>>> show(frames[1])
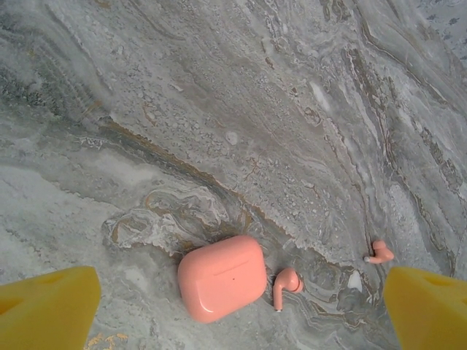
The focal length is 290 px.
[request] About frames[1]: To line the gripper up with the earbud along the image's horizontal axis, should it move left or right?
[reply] Right
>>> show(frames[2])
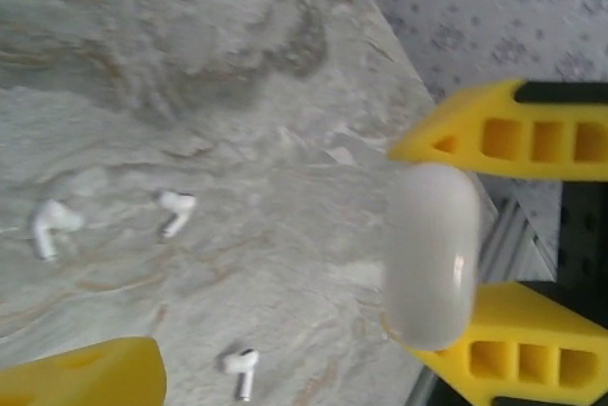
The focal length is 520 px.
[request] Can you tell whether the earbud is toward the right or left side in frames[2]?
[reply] Left
